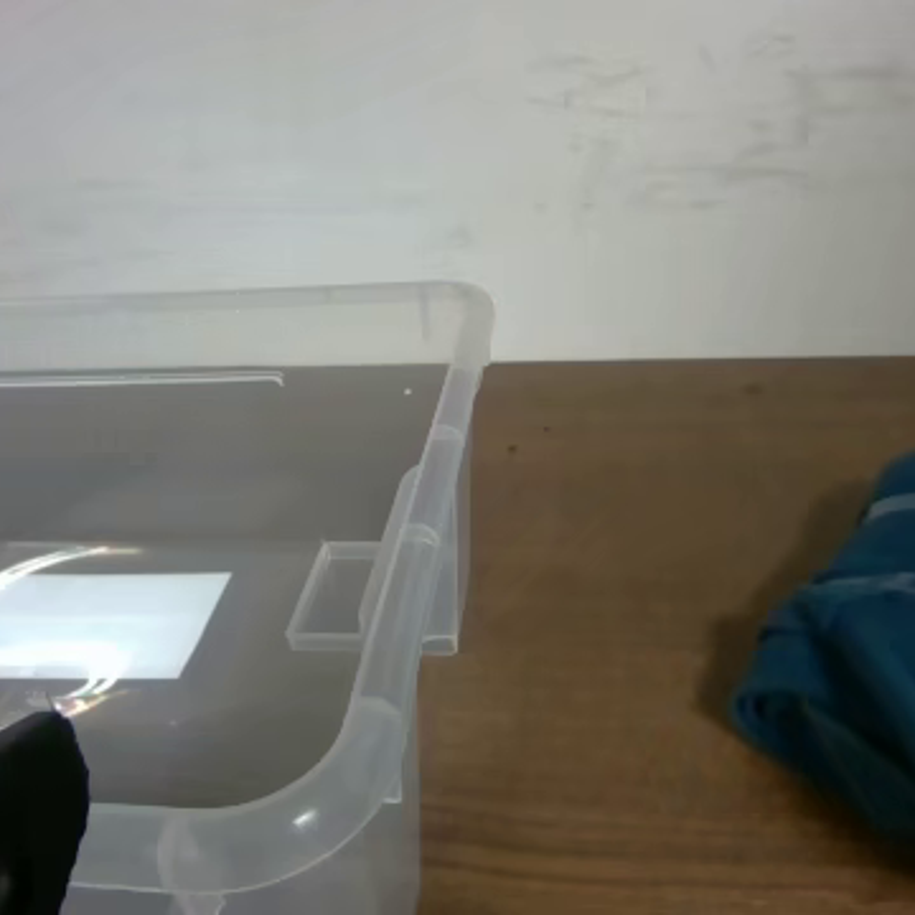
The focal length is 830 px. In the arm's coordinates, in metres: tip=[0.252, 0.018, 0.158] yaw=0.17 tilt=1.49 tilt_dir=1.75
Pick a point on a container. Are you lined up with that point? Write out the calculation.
Container: pixel (95, 507)
Spot straight below the gripper: below the image
Error right in the image ≈ -0.203 m
Error up in the image ≈ 0.281 m
Image right, in the arm's axes = (cos(yaw), sin(yaw)) = (cos(0.17), sin(0.17)) = (0.986, 0.169)
Image up, in the arm's axes = (-sin(yaw), cos(yaw)) = (-0.169, 0.986)
Move = error right × image right + error up × image up = -0.203 × (0.986, 0.169) + 0.281 × (-0.169, 0.986) = (-0.248, 0.243) m
Target = tip + move = (0.252, 0.018) + (-0.248, 0.243) = (0.004, 0.261) m
Distance to move = √((-0.248)² + 0.243²) = 0.347 m
Lined up (within 0.02 m)? 0.347 ≥ 0.02, so no
